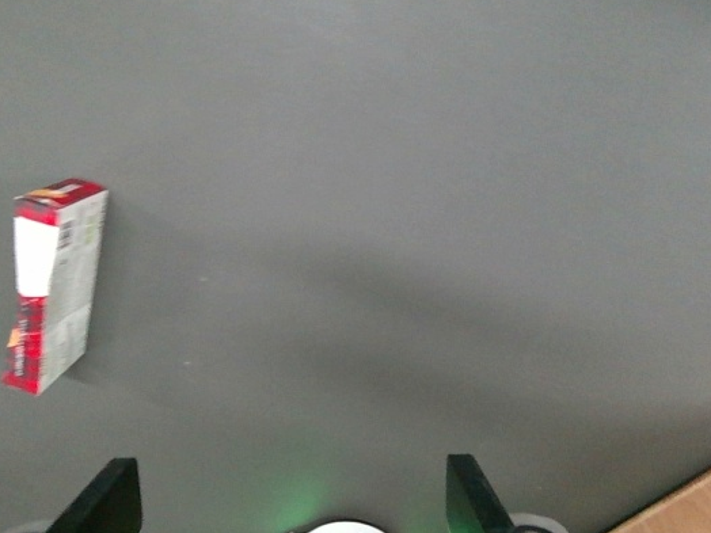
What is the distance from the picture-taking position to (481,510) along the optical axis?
4.53 inches

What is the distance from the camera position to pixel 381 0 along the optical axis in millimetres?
496

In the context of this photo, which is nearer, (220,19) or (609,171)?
(220,19)

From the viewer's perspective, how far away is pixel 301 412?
0.64 metres

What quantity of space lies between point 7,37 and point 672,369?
2.573ft

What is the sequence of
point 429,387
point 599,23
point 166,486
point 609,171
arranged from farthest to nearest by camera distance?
point 166,486 → point 429,387 → point 609,171 → point 599,23

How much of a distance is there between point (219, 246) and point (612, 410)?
49.0 centimetres

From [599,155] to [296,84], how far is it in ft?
1.00

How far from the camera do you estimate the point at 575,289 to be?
576 mm

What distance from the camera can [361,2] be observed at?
1.630 feet

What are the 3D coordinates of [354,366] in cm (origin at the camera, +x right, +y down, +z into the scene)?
(-0.1, 11.8, 61.4)

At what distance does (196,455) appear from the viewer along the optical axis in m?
0.66

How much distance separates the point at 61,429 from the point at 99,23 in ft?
1.61

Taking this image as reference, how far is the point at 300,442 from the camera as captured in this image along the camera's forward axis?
0.65 m

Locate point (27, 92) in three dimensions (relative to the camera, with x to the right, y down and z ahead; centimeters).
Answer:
(-33.6, -17.8, 52.8)

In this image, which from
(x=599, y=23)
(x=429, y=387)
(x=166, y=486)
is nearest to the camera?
(x=599, y=23)

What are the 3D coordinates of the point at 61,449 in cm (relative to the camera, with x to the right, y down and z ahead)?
(-39.1, 24.4, 66.6)

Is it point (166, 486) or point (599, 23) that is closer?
point (599, 23)

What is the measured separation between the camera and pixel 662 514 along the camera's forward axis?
0.63m

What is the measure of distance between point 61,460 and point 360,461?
40.1 cm

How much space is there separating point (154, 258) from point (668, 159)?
541 millimetres

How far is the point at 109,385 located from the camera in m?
0.63

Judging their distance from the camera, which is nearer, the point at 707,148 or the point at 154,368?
the point at 707,148
